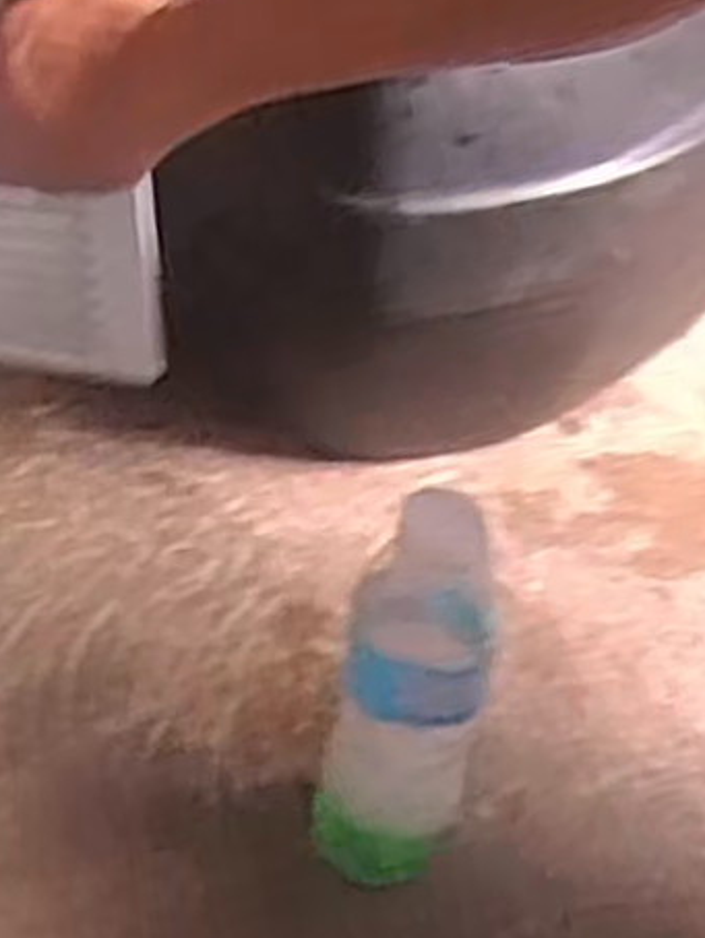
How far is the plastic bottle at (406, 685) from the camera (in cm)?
61.2
